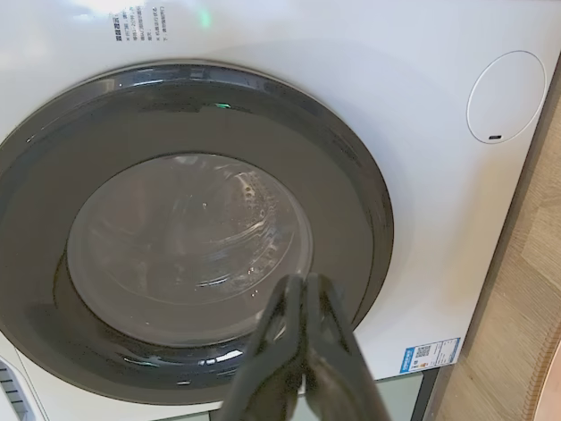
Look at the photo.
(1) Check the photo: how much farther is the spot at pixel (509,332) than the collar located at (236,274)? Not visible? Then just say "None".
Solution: None
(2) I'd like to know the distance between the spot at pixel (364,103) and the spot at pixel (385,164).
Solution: 8.7 centimeters.
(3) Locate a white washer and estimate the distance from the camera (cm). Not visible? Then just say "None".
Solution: (160,37), 43.5 centimeters
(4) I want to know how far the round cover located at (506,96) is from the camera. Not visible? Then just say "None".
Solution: 54.3 centimeters.
